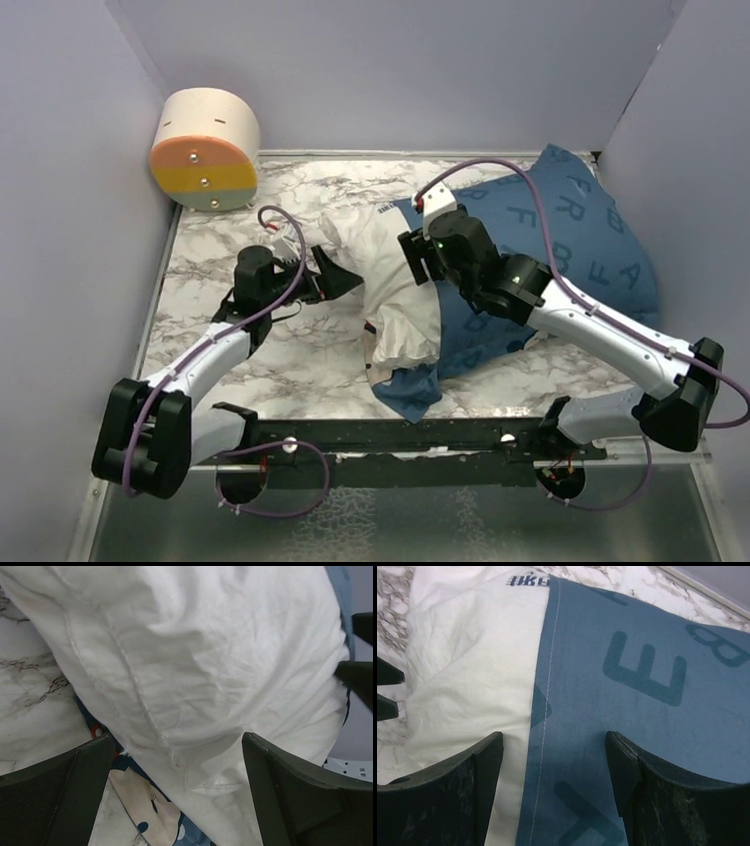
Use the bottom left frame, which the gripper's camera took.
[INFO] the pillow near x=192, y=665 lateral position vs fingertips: 0.9 cm right
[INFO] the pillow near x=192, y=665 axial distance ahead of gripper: 1.5 cm
